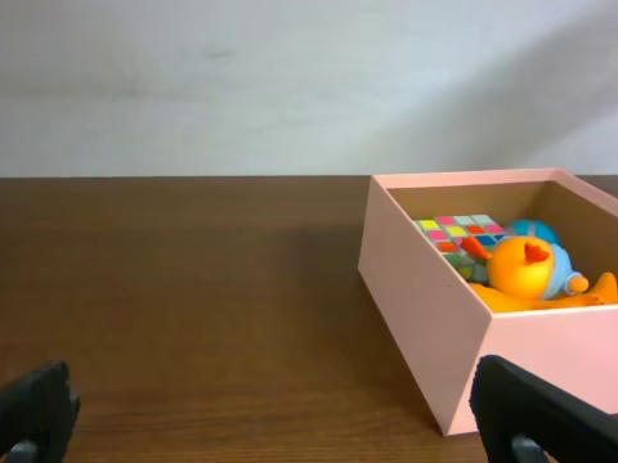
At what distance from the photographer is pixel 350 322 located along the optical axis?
0.366 m

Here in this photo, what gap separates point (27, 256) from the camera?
1.374 ft

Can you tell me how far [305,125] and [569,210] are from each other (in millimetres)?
342

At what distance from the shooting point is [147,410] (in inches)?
10.85

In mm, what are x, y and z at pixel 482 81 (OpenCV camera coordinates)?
(239, -208, 596)

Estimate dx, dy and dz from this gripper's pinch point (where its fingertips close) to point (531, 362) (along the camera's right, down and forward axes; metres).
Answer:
(0.137, 0.042, 0.157)

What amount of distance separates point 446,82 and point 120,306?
0.505 meters

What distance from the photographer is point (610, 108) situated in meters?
0.636

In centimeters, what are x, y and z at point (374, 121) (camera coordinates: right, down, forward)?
(9.2, -15.8, 60.8)

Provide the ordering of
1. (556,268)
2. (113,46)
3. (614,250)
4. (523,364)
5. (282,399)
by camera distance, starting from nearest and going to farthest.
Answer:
(523,364) < (282,399) < (556,268) < (614,250) < (113,46)

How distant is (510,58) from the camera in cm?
58.4

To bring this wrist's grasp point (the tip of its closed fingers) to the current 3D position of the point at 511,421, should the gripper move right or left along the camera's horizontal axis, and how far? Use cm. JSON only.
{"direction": "right", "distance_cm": 4.7}

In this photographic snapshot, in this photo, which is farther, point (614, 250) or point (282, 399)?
point (614, 250)

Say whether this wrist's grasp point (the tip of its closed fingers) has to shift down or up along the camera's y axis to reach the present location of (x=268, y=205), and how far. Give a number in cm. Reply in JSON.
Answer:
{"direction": "up", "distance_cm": 6.9}

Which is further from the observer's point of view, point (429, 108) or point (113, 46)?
point (429, 108)

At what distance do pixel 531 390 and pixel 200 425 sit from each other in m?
0.244

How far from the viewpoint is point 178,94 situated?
558 millimetres

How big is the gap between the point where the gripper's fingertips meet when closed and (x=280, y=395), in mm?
217

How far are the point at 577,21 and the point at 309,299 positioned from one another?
1.700 ft

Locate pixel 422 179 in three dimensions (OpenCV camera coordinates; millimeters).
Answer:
(103, -48, 392)

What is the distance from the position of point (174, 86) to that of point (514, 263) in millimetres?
462

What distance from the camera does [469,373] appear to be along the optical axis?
9.70 inches

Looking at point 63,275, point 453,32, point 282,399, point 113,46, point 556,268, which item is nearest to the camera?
point 282,399

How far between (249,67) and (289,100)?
70 millimetres

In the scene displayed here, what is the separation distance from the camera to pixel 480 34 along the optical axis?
1.848ft

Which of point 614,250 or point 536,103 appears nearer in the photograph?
point 614,250

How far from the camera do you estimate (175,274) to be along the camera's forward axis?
1.339 ft
